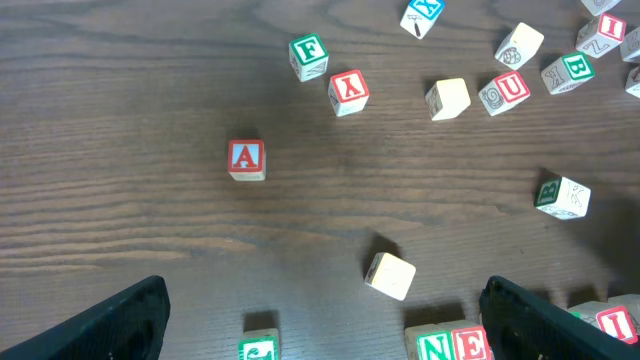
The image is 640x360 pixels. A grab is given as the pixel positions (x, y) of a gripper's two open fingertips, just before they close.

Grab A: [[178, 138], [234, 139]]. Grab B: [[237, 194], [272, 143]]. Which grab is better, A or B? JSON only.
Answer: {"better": "B", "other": "finger_hits_object"}

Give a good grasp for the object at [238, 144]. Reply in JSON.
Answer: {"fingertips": [[221, 164], [278, 163]]}

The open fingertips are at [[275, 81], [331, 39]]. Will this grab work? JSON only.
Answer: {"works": true}

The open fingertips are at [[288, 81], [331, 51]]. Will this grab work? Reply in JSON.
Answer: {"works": true}

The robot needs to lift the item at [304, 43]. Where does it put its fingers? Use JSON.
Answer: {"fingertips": [[285, 73], [330, 55]]}

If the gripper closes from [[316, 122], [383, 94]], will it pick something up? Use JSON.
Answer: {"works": true}

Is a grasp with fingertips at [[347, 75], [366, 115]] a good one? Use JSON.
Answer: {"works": true}

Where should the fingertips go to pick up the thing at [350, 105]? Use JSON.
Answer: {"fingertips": [[314, 119], [376, 80]]}

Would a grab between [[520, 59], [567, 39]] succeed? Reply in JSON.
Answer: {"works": false, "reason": "misses"}

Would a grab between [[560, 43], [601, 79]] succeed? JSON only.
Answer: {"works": false, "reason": "misses"}

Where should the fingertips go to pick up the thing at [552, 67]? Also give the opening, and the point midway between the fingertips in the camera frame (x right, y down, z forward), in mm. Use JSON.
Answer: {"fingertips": [[545, 55], [584, 94]], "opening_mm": 61, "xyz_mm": [274, -119, 363]}

